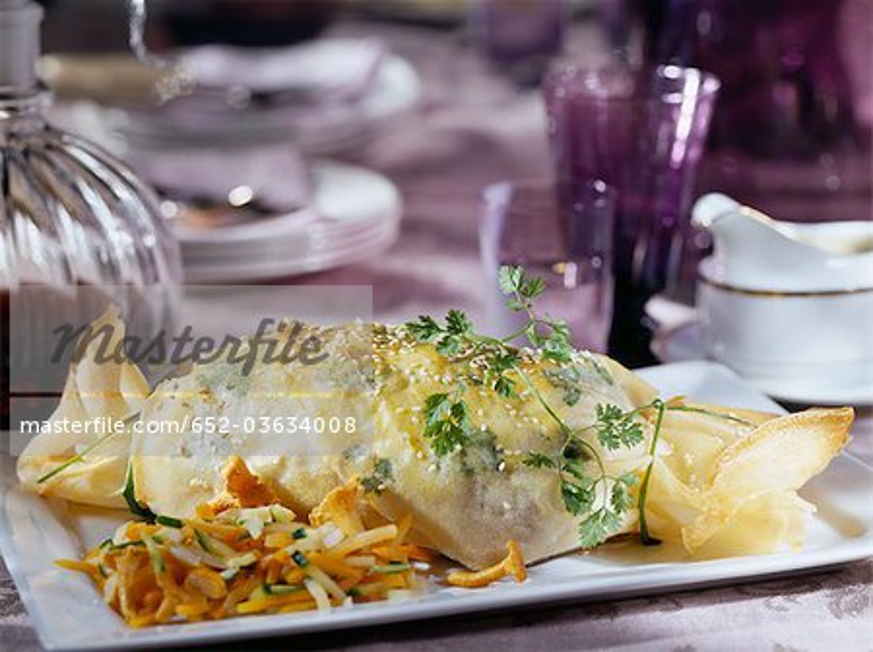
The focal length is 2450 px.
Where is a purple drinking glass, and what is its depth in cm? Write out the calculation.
Pixel: (641, 173)
Opposite edges: (625, 68), (648, 363)
Span in pixels = √((648 - 625)² + (363 - 68)²) = 296 px
Real span ≈ 13.6 cm
Depth = focal length × real span / span in pixels = 2450 × 13.6 / 296 = 112.6 cm
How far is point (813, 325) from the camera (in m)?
1.05
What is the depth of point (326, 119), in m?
1.46
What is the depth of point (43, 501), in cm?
89.1
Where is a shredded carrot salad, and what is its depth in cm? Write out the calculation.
Pixel: (257, 559)
Opposite edges: (63, 567), (517, 548)
Span in pixels = √((517 - 63)² + (567 - 548)²) = 454 px
Real span ≈ 15.0 cm
Depth = focal length × real span / span in pixels = 2450 × 15.0 / 454 = 80.9 cm
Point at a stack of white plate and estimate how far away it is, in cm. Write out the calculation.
Pixel: (299, 233)
Opposite edges: (185, 268), (400, 200)
Span in pixels = √((400 - 185)² + (268 - 200)²) = 225 px
Real span ≈ 11.4 cm
Depth = focal length × real span / span in pixels = 2450 × 11.4 / 225 = 124.1 cm
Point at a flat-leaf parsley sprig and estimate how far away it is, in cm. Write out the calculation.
Pixel: (505, 379)
Opposite edges: (451, 311), (623, 513)
Span in pixels = √((623 - 451)² + (513 - 311)²) = 265 px
Real span ≈ 9.2 cm
Depth = focal length × real span / span in pixels = 2450 × 9.2 / 265 = 85.1 cm
